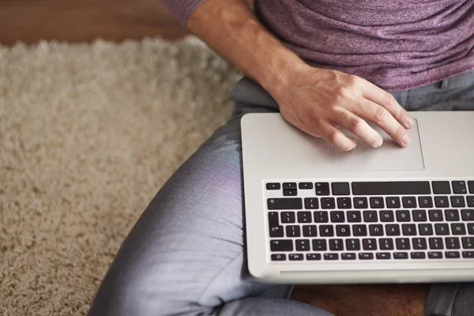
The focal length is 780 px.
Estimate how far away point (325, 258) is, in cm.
89.2
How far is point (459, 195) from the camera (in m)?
0.924
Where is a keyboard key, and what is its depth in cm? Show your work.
Position in the image: (391, 188)
Edge pixels: (352, 188), (430, 188)
Apparent size = 430 − 352 = 78 px
True size ≈ 9.3 cm
Distance from the camera = focal length × true size / apparent size = 780 × 9.3 / 78 = 93.0 cm
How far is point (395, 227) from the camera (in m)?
0.909
